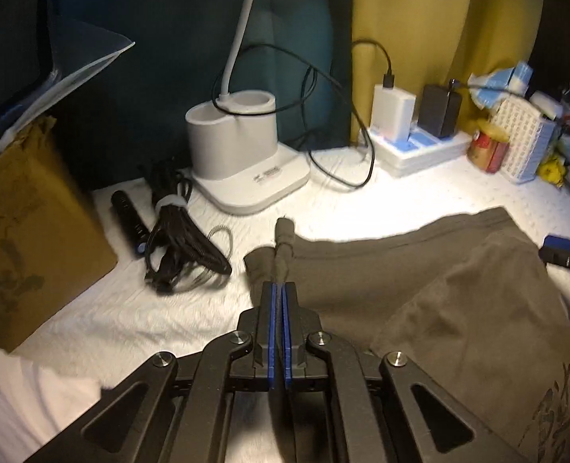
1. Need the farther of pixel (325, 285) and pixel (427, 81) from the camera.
pixel (427, 81)
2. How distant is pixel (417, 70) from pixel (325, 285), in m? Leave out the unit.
0.272
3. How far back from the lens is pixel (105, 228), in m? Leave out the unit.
0.193
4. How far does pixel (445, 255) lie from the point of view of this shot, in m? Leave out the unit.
0.153
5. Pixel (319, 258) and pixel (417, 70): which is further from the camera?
pixel (417, 70)
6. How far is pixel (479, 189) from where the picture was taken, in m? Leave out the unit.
0.235
